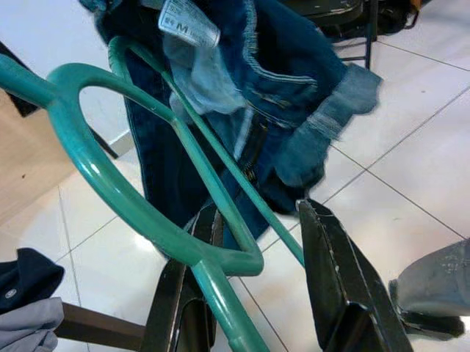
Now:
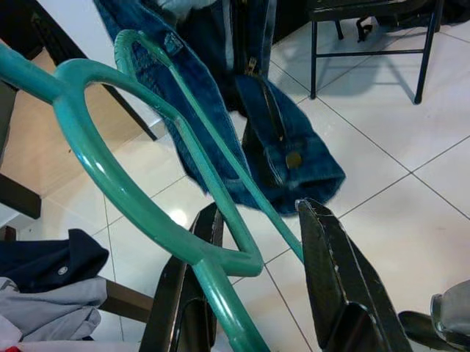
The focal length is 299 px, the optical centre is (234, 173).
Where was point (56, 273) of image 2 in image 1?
[2, 298]
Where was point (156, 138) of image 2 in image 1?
[117, 156]
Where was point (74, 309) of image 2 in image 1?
[25, 334]
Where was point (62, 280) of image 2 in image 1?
[9, 304]
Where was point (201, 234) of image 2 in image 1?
on the gripper
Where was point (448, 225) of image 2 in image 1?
[403, 215]
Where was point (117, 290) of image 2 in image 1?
[78, 311]
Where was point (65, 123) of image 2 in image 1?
on the gripper
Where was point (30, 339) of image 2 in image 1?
out of view
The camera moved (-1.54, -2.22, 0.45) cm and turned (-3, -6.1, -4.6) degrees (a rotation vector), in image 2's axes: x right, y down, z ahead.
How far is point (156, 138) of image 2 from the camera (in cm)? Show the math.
Same point in image 1: (117, 156)
Lens distortion: small
Corrected for the turn = (117, 156) rotated by (3, 6.1, 4.6) degrees = (154, 133)
Disparity in y = 133 − 138 = -5 px, too small to triangulate
Estimated depth ≈ 145.2 cm
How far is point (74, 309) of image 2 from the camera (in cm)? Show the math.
Same point in image 1: (25, 334)
Lens distortion: small
Corrected for the turn = (25, 334) rotated by (3, 6.1, 4.6) degrees = (63, 290)
Disparity in y = 290 − 309 = -19 px
Pixels from centre = 290 − 173 = 117 px
Depth = (focal length × move down − pixels from centre × move ahead) / disparity = (299 × (-2.22) − 117 × 0.45) / (-19) = (-663.78 − 52.65) / (-19) = -716.43 / (-19) = 37.7 cm
